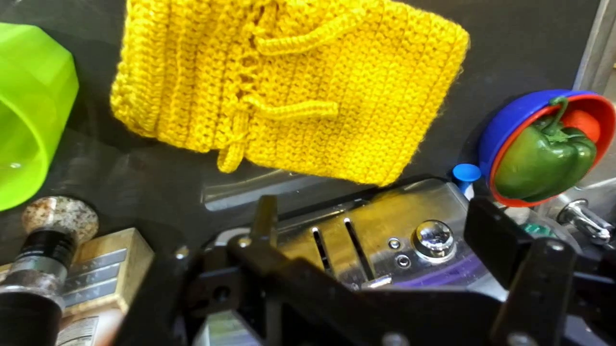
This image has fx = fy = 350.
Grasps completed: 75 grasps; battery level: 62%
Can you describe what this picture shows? A black gripper reaches over a dark countertop holding a yellow crocheted item, a shiny metal appliance with slots, a grinder, a bright green container and a bowl with a pepper in it.
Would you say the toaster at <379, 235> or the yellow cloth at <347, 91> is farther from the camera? The toaster.
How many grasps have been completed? 75 grasps
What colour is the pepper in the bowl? The pepper is green.
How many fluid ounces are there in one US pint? There are 16 US fluid ounces in one US pint.
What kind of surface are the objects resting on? They are resting on a dark, smooth countertop.
